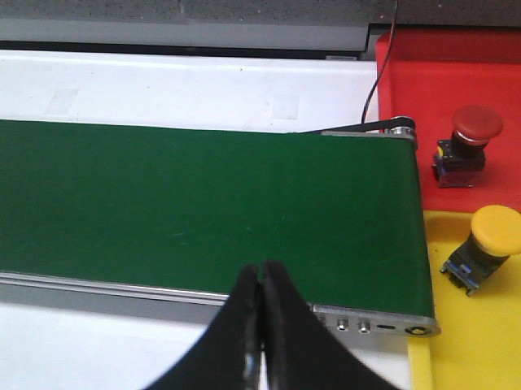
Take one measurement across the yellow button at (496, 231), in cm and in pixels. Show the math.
Real size: about 3.7 cm
Endpoints: (496, 205), (496, 256)
Apparent size = 256 - 205 = 51 px
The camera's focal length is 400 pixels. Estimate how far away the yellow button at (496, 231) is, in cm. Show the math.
Depth = focal length * real size / apparent size = 400 * 3.7 / 51 = 29.0 cm
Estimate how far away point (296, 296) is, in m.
0.09
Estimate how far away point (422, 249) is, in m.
0.28
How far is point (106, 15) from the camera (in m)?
0.50
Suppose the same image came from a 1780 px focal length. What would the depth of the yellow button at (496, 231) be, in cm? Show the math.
Depth = focal length * real size / apparent size = 1780 * 3.7 / 51 = 129.1 cm
